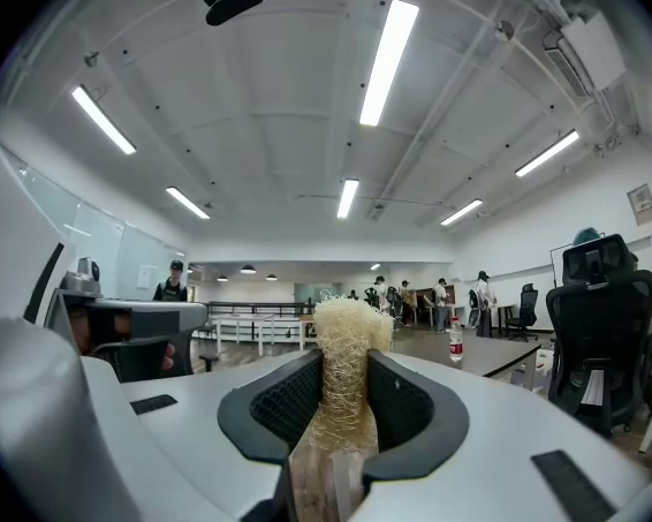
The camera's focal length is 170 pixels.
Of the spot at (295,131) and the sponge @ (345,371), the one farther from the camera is the spot at (295,131).
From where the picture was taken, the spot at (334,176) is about 11 feet away.
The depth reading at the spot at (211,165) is 10 feet.
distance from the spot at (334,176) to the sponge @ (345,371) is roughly 12 feet
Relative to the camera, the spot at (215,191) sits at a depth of 13 feet.
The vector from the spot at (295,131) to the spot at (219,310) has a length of 16 feet.
